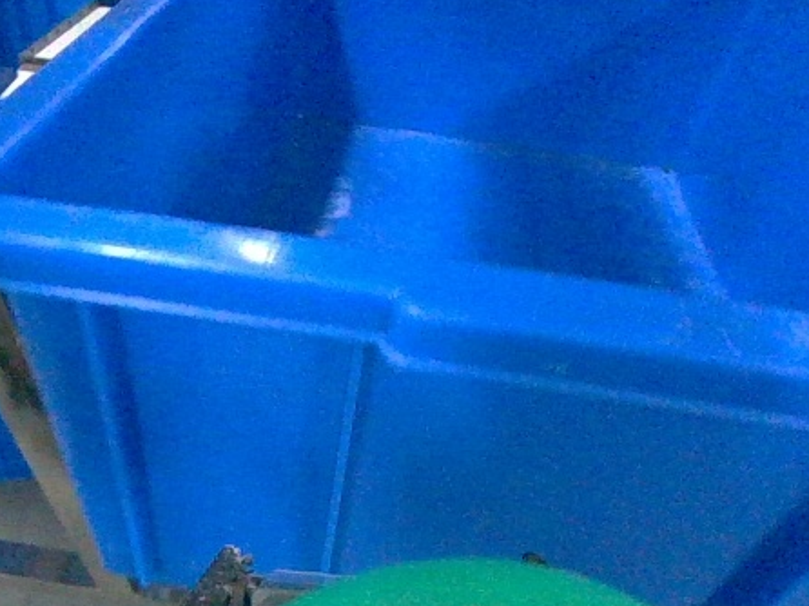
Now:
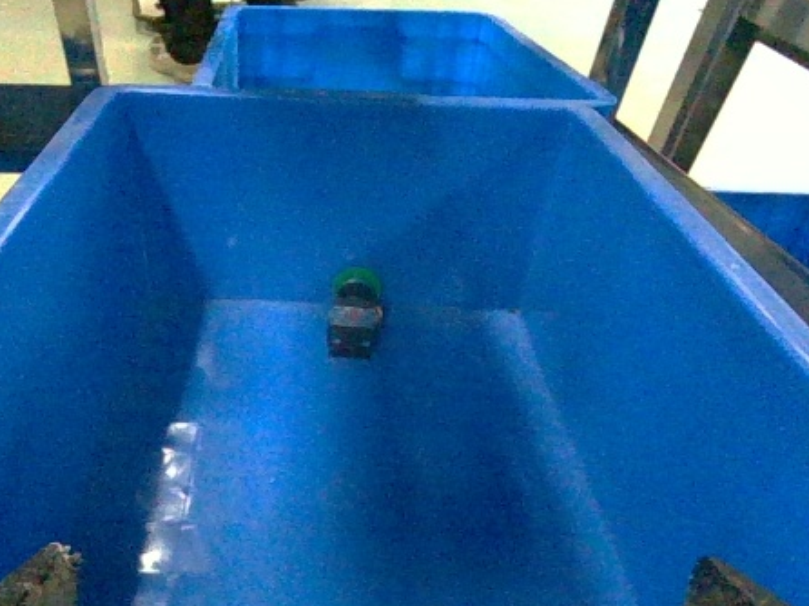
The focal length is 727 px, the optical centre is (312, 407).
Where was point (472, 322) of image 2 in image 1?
[624, 173]
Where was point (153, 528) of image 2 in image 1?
hidden
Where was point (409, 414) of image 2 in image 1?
[555, 241]
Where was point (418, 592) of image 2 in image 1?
hidden
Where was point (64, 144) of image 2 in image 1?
out of view
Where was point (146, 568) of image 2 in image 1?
hidden
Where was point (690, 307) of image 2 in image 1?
out of view
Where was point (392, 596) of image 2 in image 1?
hidden
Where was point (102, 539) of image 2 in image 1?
hidden
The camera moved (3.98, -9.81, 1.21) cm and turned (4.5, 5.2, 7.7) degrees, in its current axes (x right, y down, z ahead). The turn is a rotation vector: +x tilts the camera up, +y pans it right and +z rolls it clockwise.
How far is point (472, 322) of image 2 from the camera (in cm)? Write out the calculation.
Match in image 1: (624, 173)
Lens distortion: small
Without the rotation = (624, 173) rotated by (-4.5, -5.2, -7.7) degrees = (514, 208)
Shift in y = 208 - 322 = -114 px
Pixels from centre = 208 - 407 = -199 px
Depth = (focal length * move down - pixels from centre * move ahead) / shift = (727 * (-9.81) - (-199) * 1.21) / (-114) = (-7131.87 - (-240.79)) / (-114) = -6891.08 / (-114) = 60.4 cm
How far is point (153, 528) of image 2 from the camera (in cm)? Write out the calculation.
Match in image 1: hidden, so can't triangulate
Depth by eye: about 41.7 cm
